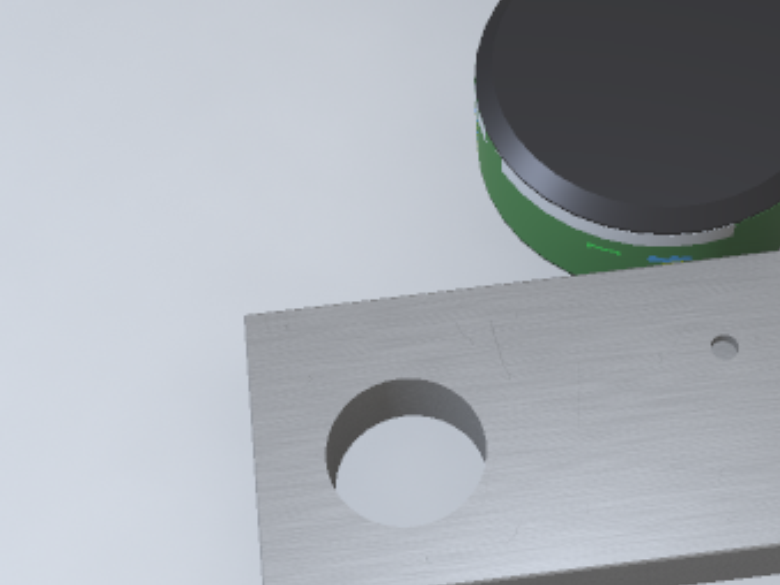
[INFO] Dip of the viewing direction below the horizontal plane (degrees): 61
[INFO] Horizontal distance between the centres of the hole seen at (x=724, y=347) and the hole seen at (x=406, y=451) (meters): 0.073
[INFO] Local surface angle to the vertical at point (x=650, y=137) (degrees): 90
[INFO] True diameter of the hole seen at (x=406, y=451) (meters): 0.034
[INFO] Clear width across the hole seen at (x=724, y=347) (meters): 0.006
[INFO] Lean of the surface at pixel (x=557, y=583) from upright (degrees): 1
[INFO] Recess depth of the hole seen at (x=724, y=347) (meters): 0.003
